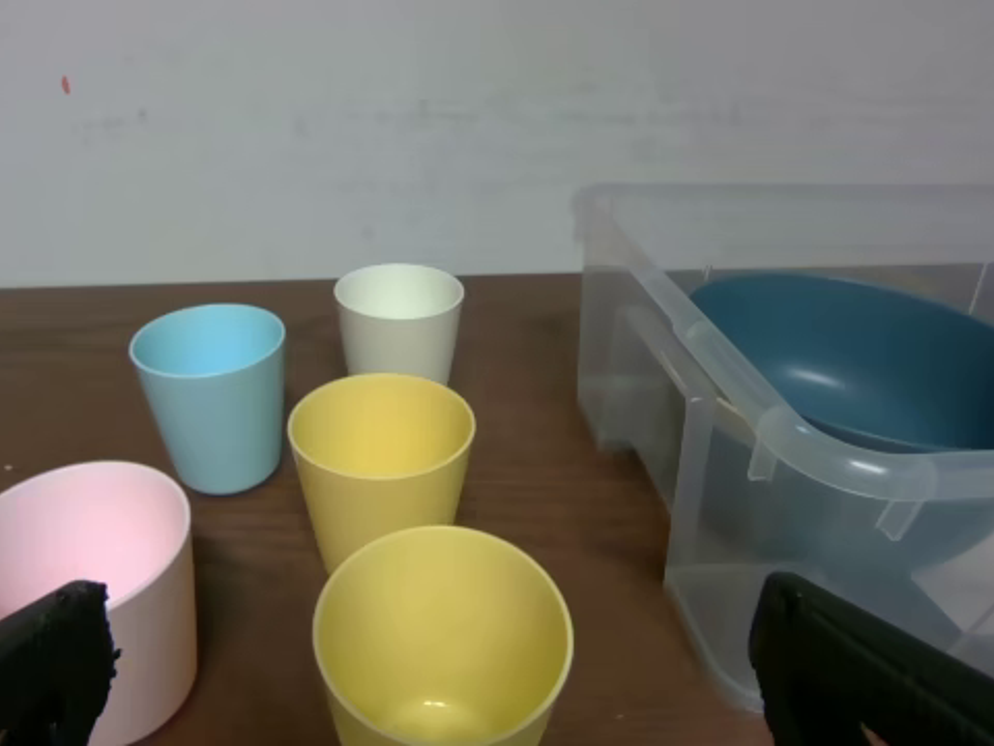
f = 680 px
Taking max over x of the image's centre point and the pink cup at (90, 521), which would be picked, the object or the centre?
the centre
Which direction should the yellow cup at (444, 639) be pushed, away from the camera or toward the camera, so it ends up the same distance from the lens as the light blue cup at (210, 351)?
away from the camera
Suppose one were moved onto the camera's line of sight to the other, both keeping their distances. Which of the light blue cup at (210, 351) or the yellow cup at (444, 639) would be blocked?
the light blue cup
If a person described the pink cup at (90, 521) as being to the left of the yellow cup at (444, 639) here, did they get it right?
yes
Quick one: tapping the light blue cup at (210, 351) to move it farther from the yellow cup at (444, 639). right or left side, as seen in the image?
right
